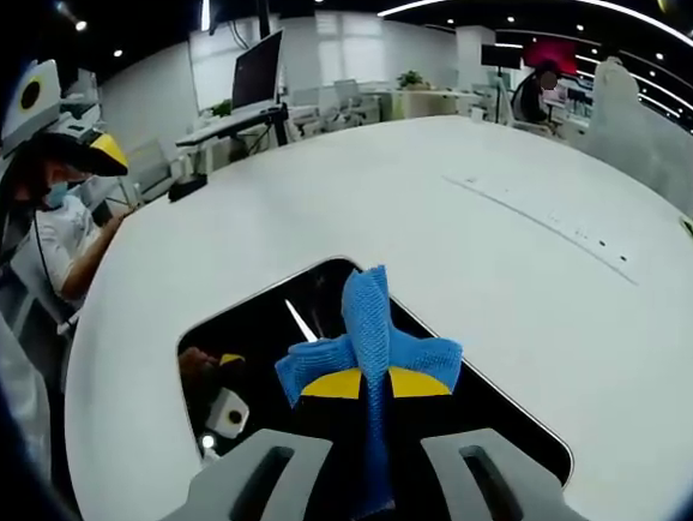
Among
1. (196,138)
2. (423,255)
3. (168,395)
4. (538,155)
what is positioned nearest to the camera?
(168,395)

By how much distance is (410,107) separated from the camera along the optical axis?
3.084m

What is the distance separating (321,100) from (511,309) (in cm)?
454.2

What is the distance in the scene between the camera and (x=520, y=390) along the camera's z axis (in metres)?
0.104

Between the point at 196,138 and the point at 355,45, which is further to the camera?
the point at 355,45

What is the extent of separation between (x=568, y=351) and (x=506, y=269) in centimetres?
8.8

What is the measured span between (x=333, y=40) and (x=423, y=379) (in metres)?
5.338

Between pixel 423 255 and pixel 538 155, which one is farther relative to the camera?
pixel 538 155

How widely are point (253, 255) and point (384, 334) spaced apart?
170 mm

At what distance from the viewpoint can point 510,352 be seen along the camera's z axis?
124 millimetres

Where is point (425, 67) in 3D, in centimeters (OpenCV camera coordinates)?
(165.4, -427.6, 421.1)

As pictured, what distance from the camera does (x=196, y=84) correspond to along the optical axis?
2.973 m

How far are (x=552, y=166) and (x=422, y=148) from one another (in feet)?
0.924

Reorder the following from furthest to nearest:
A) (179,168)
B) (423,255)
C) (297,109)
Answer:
(179,168) → (297,109) → (423,255)

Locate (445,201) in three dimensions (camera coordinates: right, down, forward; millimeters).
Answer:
(115, -70, 274)

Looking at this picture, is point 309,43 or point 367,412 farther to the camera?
point 309,43

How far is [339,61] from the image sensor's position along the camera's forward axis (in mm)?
3677

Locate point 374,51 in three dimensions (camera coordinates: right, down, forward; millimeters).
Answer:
(473, -4175, 3751)

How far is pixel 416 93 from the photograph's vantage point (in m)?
2.960

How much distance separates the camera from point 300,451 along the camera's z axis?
52 mm

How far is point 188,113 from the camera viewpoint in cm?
317.0

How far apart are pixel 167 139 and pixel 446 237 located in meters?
4.795

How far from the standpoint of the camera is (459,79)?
4248 millimetres
